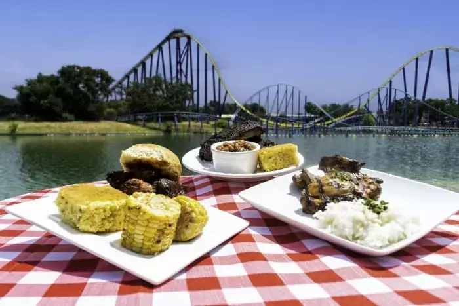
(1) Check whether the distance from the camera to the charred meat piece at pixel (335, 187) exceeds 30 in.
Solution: No
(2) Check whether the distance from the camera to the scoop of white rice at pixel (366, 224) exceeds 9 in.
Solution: Yes
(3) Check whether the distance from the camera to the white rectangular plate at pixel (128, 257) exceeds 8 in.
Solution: Yes
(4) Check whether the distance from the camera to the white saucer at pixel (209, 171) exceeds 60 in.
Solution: No
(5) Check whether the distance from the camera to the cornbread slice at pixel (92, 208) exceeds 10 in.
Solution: Yes
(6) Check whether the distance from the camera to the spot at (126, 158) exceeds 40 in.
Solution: No
